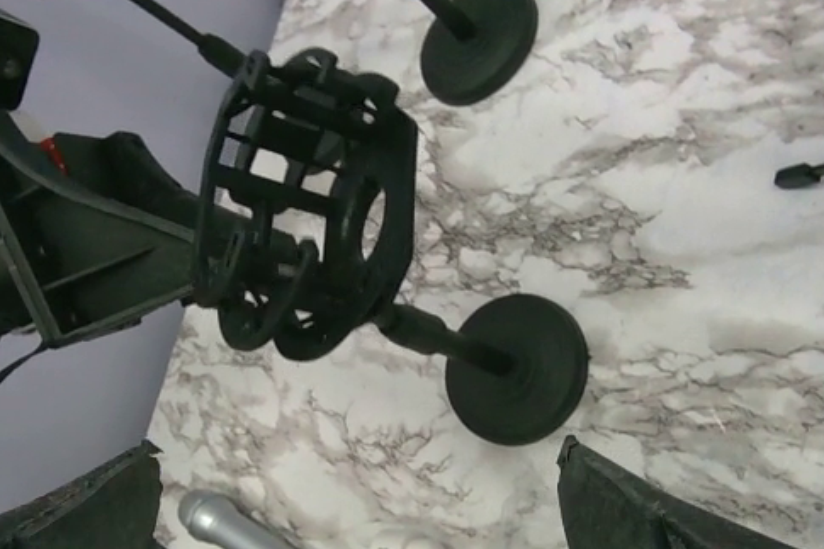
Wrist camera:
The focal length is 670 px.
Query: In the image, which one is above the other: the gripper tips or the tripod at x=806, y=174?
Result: the tripod at x=806, y=174
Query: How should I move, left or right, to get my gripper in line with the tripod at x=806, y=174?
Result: right
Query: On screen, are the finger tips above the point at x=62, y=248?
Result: no
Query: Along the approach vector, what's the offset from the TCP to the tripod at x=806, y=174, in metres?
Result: about 0.242 metres
